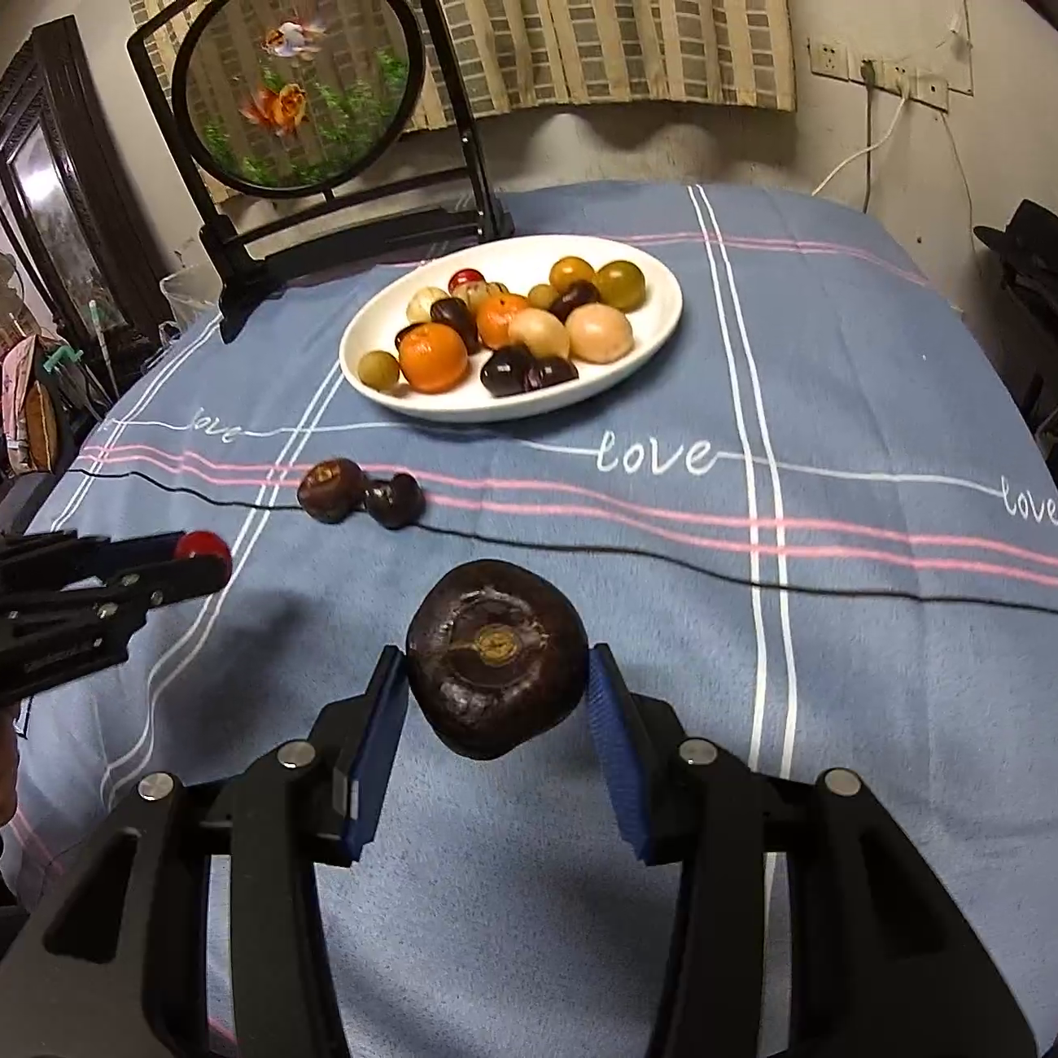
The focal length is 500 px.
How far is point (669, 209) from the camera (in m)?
0.44
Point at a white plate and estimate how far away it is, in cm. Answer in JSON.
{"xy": [517, 262], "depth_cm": 40.8}
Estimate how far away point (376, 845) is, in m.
0.17
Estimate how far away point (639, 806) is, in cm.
6.7
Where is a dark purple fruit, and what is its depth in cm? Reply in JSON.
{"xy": [495, 640], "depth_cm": 11.3}
